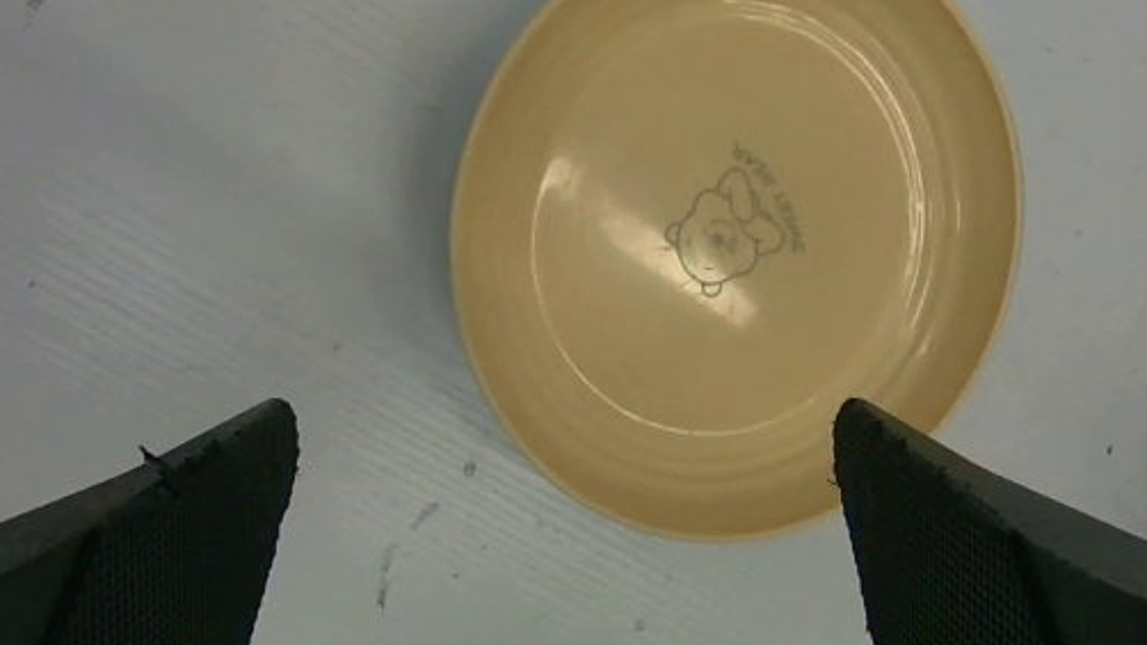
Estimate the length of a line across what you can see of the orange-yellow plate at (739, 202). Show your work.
Real size ≈ 19.2 cm
Edges: (498, 412), (967, 28)
Size in pixels = √((967 − 498)² + (412 − 28)²) = 606 px
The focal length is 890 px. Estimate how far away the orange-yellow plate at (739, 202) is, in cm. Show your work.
Depth = focal length × real size / size in pixels = 890 × 19.2 / 606 = 28.2 cm
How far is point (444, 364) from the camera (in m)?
0.297
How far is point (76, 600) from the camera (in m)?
0.085
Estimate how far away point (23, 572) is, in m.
0.078
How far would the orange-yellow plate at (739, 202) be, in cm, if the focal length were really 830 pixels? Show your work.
Depth = focal length × real size / size in pixels = 830 × 19.2 / 606 = 26.3 cm
